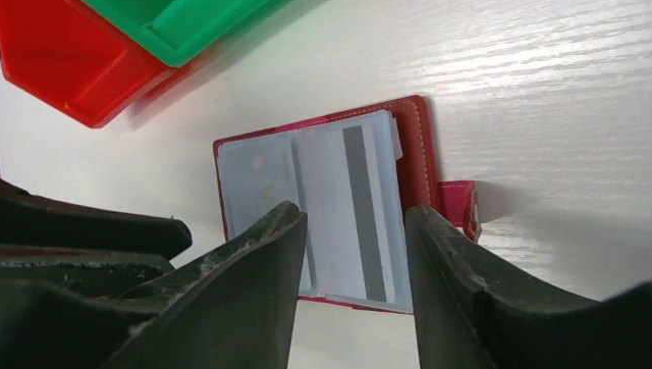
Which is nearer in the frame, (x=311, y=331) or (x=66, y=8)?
(x=311, y=331)

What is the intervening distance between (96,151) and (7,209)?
22.5 centimetres

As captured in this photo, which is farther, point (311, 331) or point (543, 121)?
point (311, 331)

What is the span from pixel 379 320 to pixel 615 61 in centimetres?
16.5

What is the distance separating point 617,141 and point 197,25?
213 mm

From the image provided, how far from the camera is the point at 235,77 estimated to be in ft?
0.929

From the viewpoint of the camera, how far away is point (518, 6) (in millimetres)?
169

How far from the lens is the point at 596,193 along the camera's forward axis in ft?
0.527

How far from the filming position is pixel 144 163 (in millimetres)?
367

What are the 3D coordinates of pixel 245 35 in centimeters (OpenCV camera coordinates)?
(-5.0, -9.3, 27.3)

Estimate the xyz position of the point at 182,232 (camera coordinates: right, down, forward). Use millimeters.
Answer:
(-71, 24, 226)

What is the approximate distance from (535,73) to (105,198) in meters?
0.384

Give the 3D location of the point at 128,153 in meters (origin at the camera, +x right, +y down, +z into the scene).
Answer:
(-0.164, -0.027, 0.380)

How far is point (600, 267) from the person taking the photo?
0.163m

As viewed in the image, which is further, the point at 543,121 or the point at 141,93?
the point at 141,93

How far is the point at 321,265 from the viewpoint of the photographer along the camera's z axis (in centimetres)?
24.6

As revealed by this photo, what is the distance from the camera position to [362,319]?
0.802 feet

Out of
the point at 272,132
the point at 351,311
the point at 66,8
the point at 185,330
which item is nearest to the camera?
the point at 185,330

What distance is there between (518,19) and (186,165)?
0.246 metres

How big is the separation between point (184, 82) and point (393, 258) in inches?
7.92

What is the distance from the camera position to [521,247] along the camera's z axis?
0.597 ft

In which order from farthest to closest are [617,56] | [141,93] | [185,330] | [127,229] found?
[141,93]
[127,229]
[617,56]
[185,330]

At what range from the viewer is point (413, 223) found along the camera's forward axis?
13.2cm
